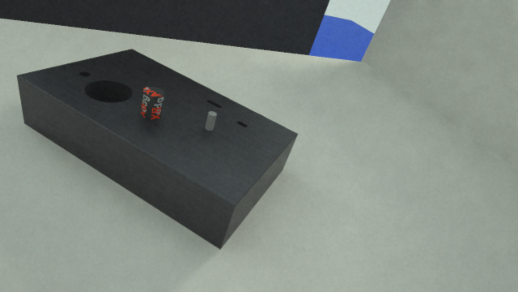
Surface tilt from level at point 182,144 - 0°
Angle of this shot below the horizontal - 34°
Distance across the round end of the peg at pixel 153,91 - 16 millimetres
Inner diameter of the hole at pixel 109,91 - 37 millimetres
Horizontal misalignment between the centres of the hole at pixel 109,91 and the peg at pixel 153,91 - 45 millimetres
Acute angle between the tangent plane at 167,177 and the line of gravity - 0°
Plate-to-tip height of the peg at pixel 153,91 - 21 millimetres
